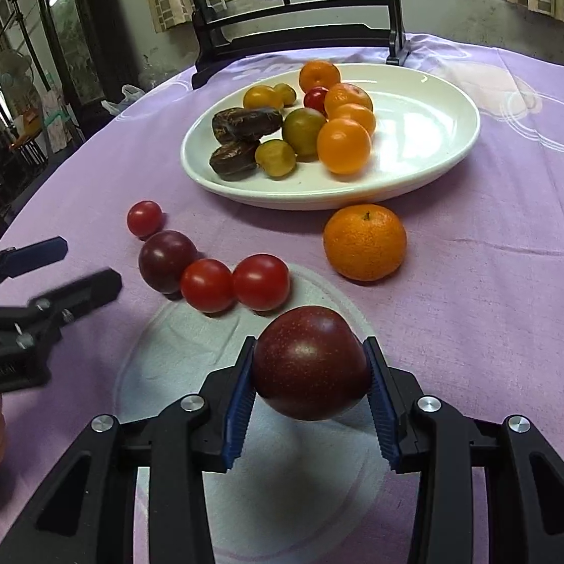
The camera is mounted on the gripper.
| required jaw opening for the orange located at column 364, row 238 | 1.7 inches |
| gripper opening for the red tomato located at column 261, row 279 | 1.1 inches |
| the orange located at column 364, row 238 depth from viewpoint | 5.9 inches |
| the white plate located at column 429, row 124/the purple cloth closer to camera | the purple cloth |
